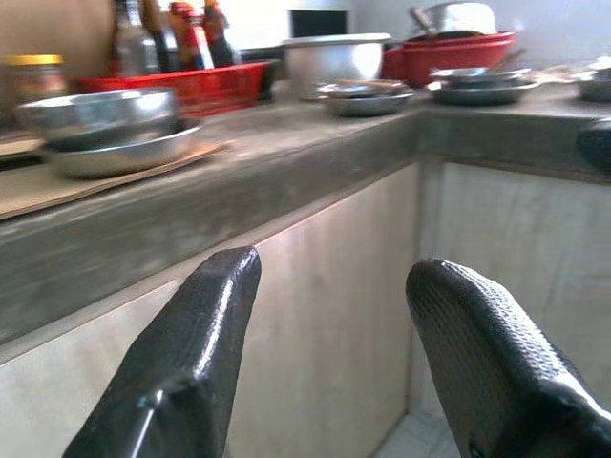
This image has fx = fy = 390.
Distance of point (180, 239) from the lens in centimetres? 36.6 cm
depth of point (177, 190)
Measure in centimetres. 35.0 cm
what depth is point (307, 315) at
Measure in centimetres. 54.9 cm
